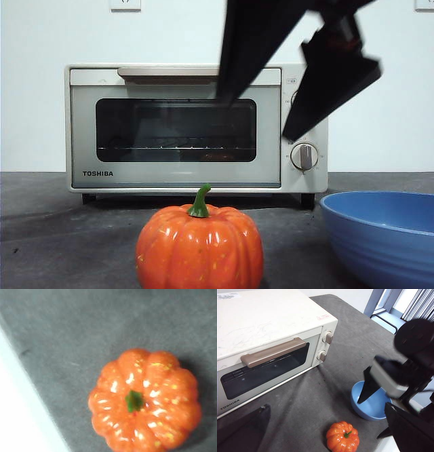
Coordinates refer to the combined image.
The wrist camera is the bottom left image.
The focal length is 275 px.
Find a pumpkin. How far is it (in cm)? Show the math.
Pixel: (143, 403)
Edge pixels: (106, 364), (182, 443)
Span in pixels = √((182 − 106)² + (443 − 364)²) = 110 px
Real span ≈ 8.0 cm
Depth = focal length × real span ÷ span in pixels = 275 × 8.0 ÷ 110 = 20.0 cm
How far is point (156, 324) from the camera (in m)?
0.239
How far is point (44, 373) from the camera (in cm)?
25.9
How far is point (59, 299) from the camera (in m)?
0.259
